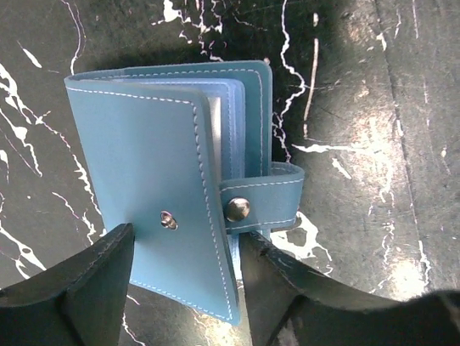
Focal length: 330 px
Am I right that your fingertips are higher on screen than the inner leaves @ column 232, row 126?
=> no
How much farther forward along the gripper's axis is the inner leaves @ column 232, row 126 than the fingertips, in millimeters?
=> around 13 mm
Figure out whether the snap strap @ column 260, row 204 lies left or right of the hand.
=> right
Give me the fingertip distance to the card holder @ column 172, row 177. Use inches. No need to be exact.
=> around 2 in
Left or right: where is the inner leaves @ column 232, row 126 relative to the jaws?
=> right
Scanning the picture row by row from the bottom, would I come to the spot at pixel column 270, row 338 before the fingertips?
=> yes
